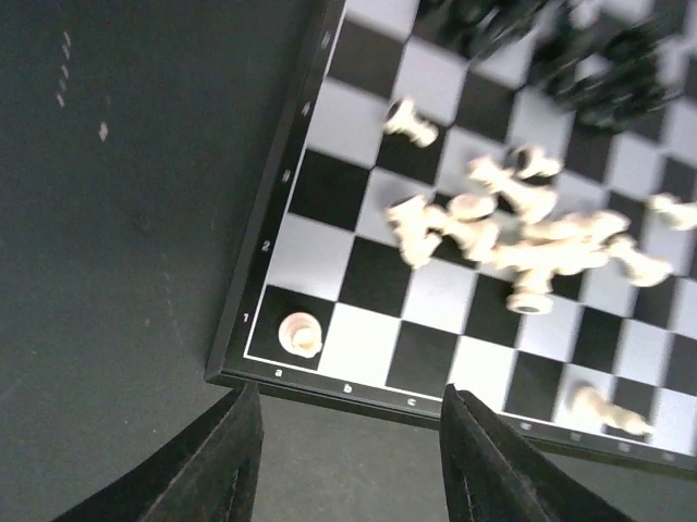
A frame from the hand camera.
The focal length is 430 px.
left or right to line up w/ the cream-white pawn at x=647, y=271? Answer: right
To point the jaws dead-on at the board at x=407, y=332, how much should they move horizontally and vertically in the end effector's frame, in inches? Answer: right 1.0 inches and down 1.7 inches
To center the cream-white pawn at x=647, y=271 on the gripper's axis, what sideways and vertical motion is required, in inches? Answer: right 5.8 inches and down 1.0 inches
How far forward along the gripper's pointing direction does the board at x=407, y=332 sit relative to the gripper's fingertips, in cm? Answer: 9.3 centimeters
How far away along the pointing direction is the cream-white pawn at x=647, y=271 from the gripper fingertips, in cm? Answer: 12.2 centimeters
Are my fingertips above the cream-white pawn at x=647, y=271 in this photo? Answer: no
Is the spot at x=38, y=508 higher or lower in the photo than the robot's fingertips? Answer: lower
